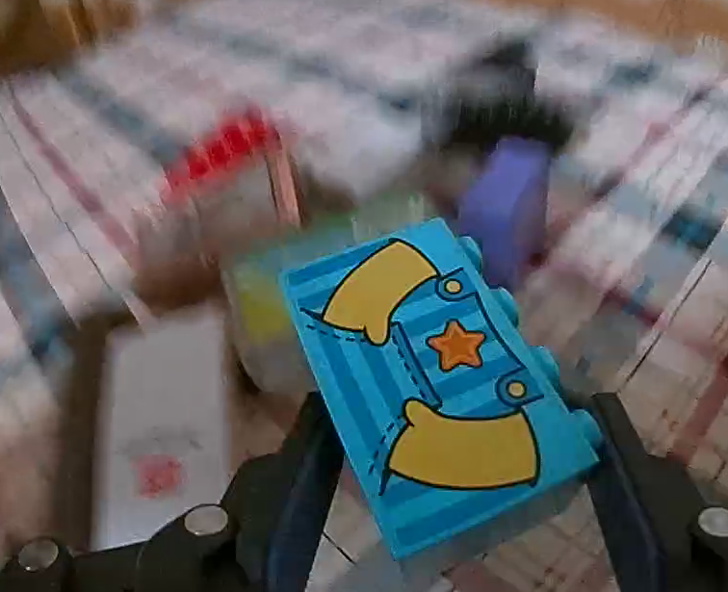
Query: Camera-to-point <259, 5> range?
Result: 481 millimeters
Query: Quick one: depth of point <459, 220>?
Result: 181 millimeters
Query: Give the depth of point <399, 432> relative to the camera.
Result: 96 millimeters
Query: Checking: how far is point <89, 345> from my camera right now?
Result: 181 millimeters
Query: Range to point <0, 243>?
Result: 282 millimeters
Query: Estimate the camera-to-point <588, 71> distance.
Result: 305 millimeters
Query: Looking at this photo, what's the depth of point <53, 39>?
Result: 1038 millimeters
